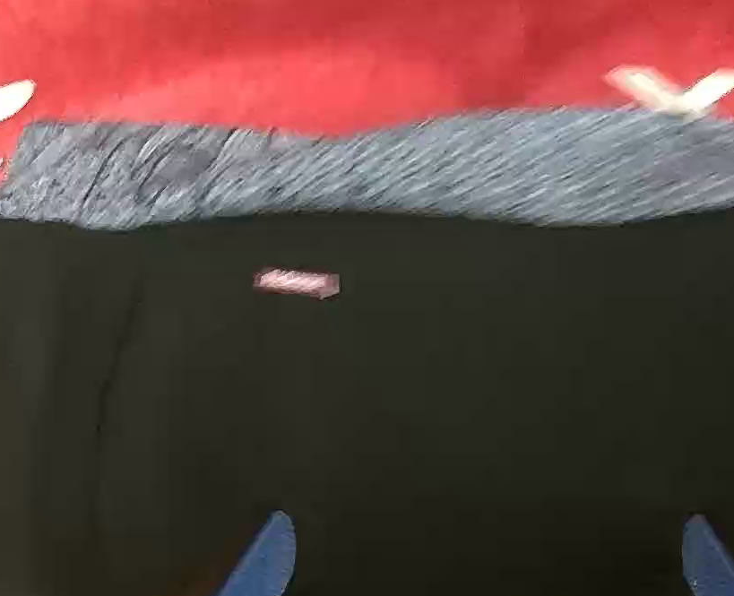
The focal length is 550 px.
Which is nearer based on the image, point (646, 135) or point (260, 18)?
point (646, 135)

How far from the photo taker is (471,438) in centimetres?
12.9

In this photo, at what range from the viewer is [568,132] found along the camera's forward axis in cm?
14.6

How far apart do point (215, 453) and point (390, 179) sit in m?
0.088

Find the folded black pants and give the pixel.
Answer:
[528,422]

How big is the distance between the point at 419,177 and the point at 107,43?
0.184 meters

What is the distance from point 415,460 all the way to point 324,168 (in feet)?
0.278

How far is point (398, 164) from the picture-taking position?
15.4cm

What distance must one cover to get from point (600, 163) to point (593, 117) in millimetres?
15

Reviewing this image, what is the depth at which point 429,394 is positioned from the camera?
13.6cm

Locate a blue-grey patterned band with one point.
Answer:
(482, 165)

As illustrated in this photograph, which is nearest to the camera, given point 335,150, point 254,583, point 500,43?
point 254,583

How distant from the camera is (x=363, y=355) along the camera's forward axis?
0.143m

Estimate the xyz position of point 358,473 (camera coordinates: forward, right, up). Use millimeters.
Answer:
(132, -3, -43)

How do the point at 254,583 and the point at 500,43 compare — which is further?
the point at 500,43

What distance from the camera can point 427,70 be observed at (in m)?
0.218

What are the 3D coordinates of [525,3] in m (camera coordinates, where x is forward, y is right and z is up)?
(0.194, 0.057, 0.121)

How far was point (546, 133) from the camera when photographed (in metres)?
0.147

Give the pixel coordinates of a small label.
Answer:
(297, 284)

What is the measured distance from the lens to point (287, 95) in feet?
0.758
